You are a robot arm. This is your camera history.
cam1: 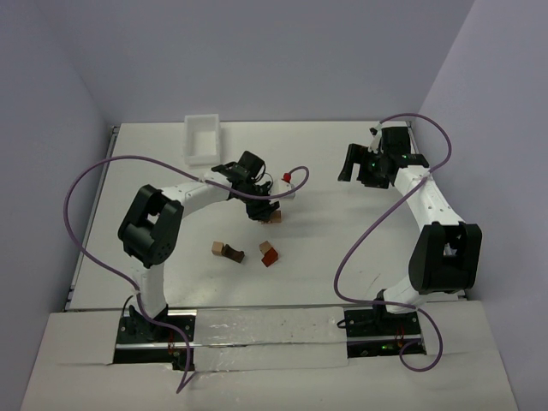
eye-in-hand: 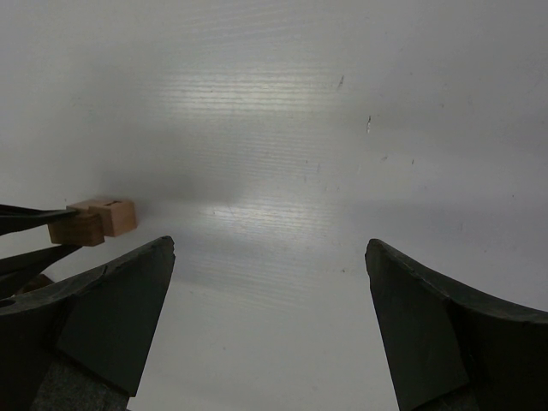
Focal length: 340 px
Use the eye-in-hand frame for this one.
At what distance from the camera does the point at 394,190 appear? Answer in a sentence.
The camera is 253 millimeters from the point at 394,190.
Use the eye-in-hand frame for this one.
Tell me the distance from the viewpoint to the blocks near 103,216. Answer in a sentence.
The depth is 323 millimeters.
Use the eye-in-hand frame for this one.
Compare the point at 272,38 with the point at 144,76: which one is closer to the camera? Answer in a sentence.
The point at 272,38 is in front.
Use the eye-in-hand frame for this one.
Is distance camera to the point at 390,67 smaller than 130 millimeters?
no
